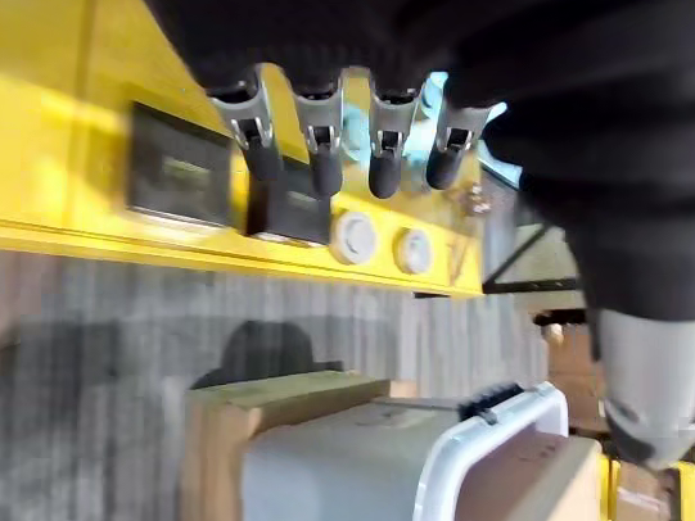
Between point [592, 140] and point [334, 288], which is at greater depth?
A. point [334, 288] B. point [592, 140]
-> A
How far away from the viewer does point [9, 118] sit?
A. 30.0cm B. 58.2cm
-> A
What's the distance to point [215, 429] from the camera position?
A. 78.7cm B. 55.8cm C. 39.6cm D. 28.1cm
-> B
